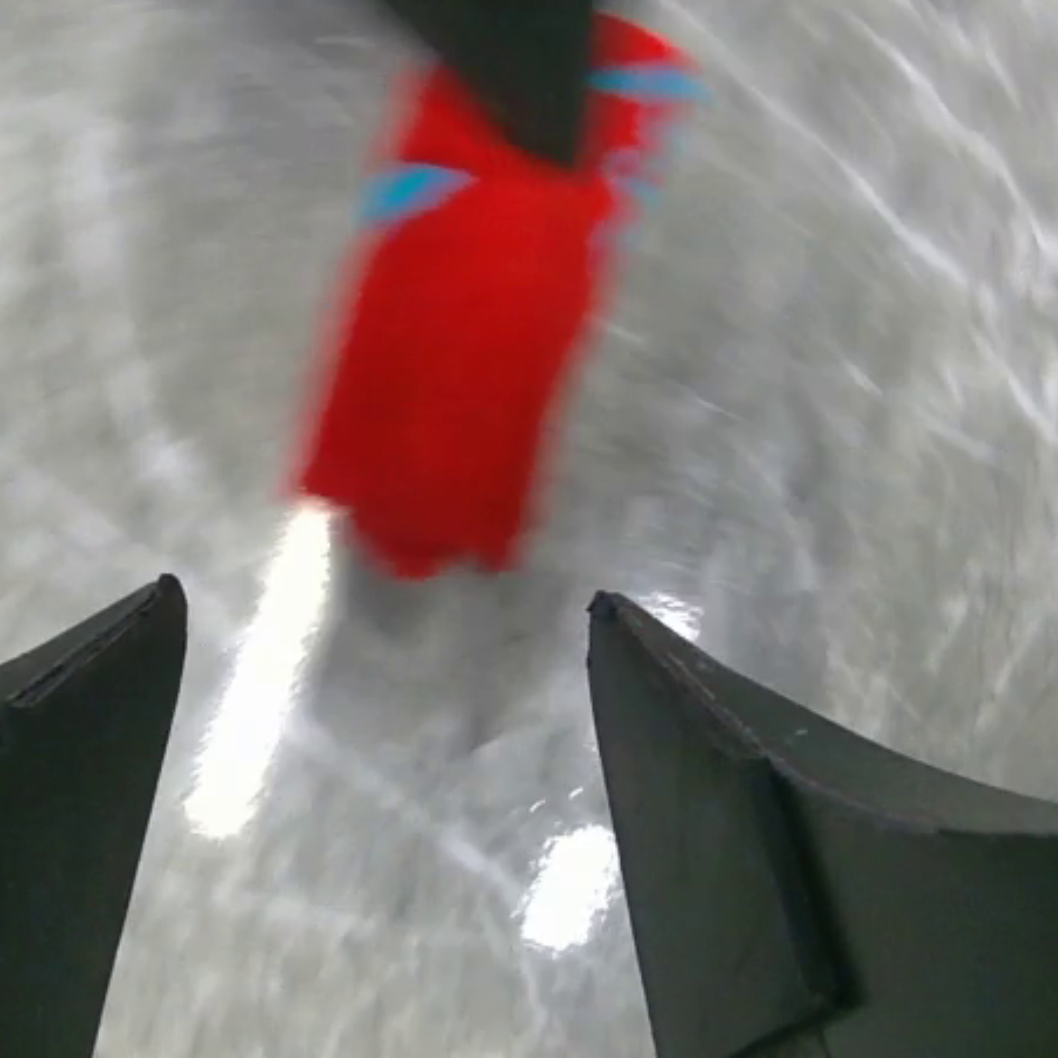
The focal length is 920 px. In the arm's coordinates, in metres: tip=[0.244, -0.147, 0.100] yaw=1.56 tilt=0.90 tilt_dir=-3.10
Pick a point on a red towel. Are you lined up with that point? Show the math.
Red towel: pixel (488, 244)
Spot straight below the gripper: (410, 588)
Gap right in the picture: about 0.016 m
Gap up in the picture: about 0.074 m
Picture right, in the arm's axes = (cos(yaw), sin(yaw)) = (cos(1.56), sin(1.56)) = (0.011, 1.000)
Picture up, in the arm's axes = (-sin(yaw), cos(yaw)) = (-1.000, 0.011)
Move = gap right * picture right + gap up * picture up = 0.016 * (0.011, 1.000) + 0.074 * (-1.000, 0.011) = (-0.074, 0.017) m
Target = tip + move = (0.244, -0.147) + (-0.074, 0.017) = (0.170, -0.130) m
Distance to move = sqrt((-0.074)^2 + 0.017^2) = 0.076 m
Lined up (within 0.02 m)? 0.076 >= 0.02, so no
